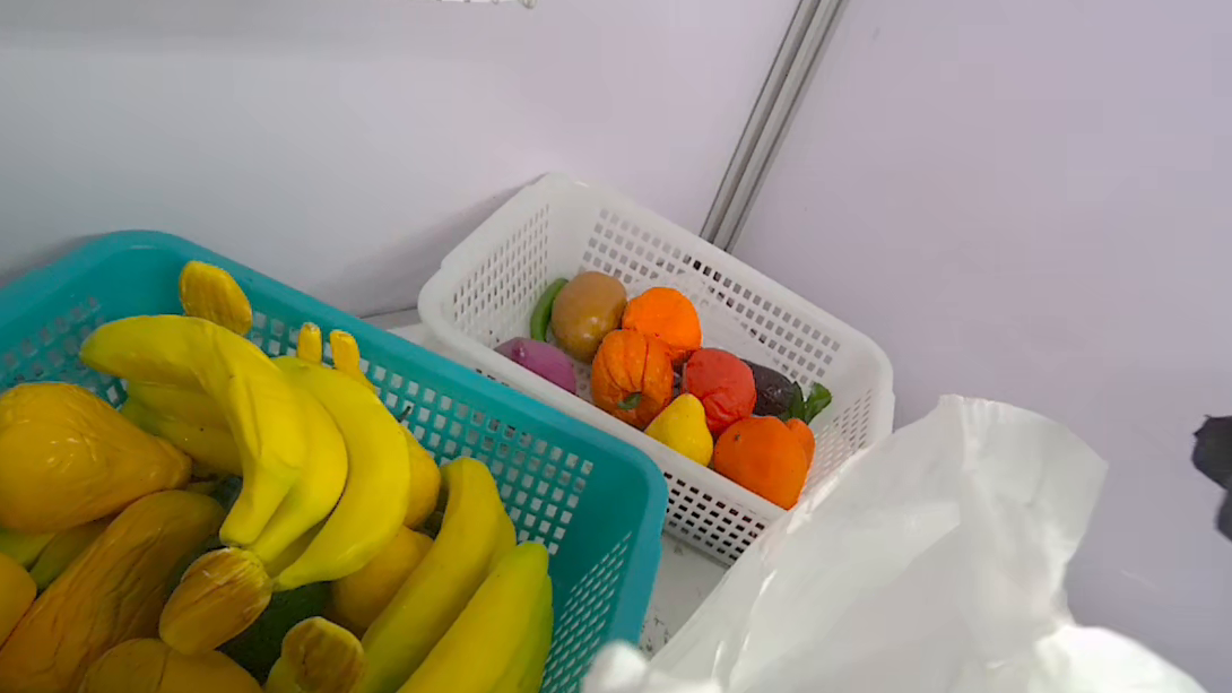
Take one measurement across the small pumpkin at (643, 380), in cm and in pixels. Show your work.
Actual span ≈ 6.6 cm
Opposite edges: (596, 357), (672, 395)
Apparent span = √((672 - 596)² + (395 - 357)²) = 85 px
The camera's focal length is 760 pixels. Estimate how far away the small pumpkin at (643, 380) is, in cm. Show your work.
Distance from the camera = focal length × actual span / apparent span = 760 × 6.6 / 85 = 59.0 cm
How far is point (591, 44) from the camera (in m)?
0.60
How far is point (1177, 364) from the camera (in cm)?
62.2
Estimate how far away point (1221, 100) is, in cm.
55.6
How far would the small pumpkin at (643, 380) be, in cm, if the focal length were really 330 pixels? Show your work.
Distance from the camera = focal length × actual span / apparent span = 330 × 6.6 / 85 = 25.6 cm
